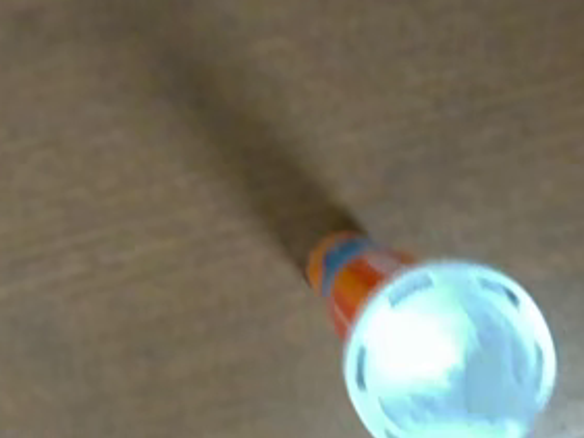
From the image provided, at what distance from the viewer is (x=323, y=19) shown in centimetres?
23.9

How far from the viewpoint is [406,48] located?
241mm

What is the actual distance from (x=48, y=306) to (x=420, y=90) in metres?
0.153

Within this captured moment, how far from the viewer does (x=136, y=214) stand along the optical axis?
0.785 feet

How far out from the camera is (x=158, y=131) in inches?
9.37

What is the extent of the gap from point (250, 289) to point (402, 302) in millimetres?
139

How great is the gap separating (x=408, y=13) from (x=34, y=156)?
0.458 ft

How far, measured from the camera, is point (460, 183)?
0.244 metres

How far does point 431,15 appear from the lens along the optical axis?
0.241 m

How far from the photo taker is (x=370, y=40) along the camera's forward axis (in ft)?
0.787

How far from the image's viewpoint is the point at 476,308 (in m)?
0.109

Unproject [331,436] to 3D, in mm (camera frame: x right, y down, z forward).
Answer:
(15, 82, 247)

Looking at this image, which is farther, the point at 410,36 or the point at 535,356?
the point at 410,36

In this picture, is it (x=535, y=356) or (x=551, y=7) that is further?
(x=551, y=7)

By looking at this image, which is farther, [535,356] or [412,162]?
[412,162]

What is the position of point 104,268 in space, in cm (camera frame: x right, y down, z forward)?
(-6.8, 1.8, 24.0)

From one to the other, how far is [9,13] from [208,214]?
98mm

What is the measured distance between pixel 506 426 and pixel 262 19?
170 millimetres

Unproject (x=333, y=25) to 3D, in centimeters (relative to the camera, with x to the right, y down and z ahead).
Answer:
(1.4, -6.6, 23.9)

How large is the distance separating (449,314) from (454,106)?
14.8cm

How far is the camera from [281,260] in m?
0.243
